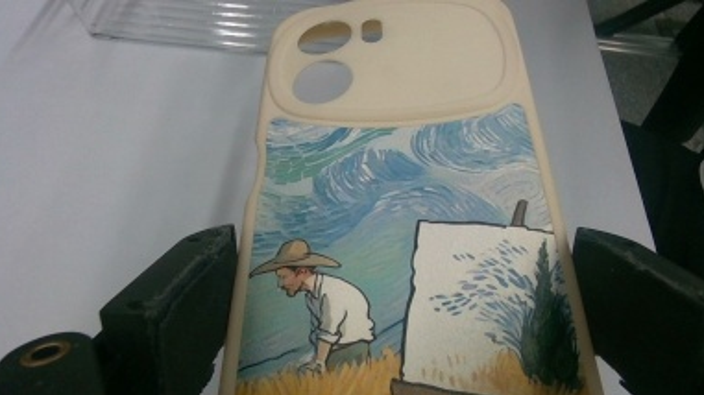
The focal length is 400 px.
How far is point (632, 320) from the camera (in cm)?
7.0
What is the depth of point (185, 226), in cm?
22.0
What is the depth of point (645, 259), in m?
0.071
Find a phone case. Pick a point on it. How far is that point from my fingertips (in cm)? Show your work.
Where the fingertips would meet: pixel (402, 248), depth ≈ 11.4 cm
Phone case: pixel (407, 338), depth ≈ 7.6 cm
Forward = object depth - fingertip depth = 7.6 - 11.4 = -3.8 cm
Right of the fingertips ≈ -0.2 cm
Down from the fingertips ≈ 1.5 cm
Total distance = sqrt(forward^2 + right^2 + down^2) = sqrt((-3.8)^2 + (-0.2)^2 + 1.5^2) = 4.1 cm
